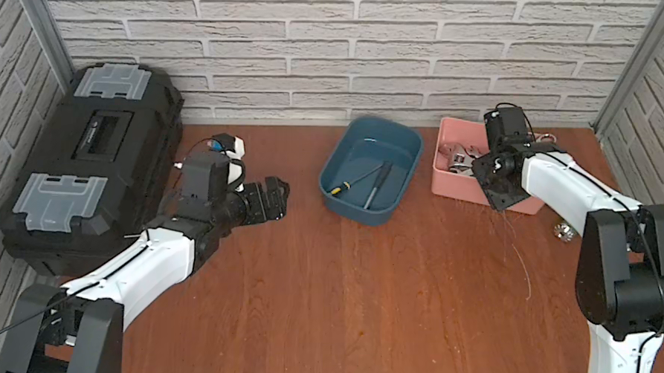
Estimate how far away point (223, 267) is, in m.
1.002
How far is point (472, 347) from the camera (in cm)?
90.7
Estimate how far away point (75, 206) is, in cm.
86.0
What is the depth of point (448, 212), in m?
1.080
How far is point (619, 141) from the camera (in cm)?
121.7
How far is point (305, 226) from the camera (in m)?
1.061
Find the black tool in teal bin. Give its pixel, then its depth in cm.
(378, 169), 114.1 cm
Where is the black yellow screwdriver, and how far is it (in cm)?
(342, 186), 110.2 cm
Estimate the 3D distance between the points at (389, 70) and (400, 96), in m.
0.076
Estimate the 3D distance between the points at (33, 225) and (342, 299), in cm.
52.1
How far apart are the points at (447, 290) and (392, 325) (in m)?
0.127
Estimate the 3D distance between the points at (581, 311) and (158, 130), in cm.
79.1
